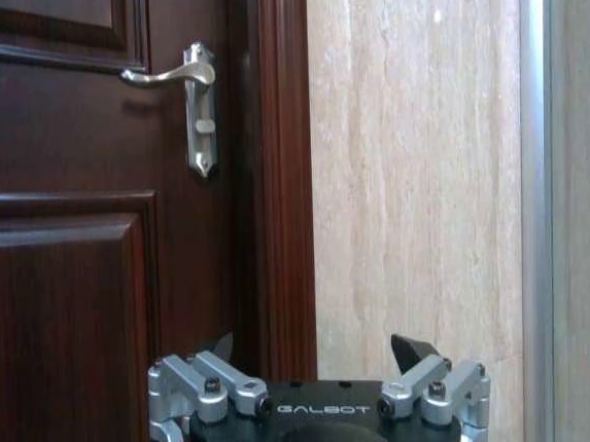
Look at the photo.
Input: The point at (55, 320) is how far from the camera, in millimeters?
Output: 452 millimeters.
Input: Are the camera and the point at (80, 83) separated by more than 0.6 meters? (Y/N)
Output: N.
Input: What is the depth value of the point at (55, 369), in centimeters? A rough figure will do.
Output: 45 centimeters.
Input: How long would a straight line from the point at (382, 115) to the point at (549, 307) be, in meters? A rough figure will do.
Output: 0.46 meters.
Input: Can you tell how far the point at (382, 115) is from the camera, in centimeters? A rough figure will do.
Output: 54 centimeters.
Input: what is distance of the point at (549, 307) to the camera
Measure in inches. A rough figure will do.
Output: 26 inches.
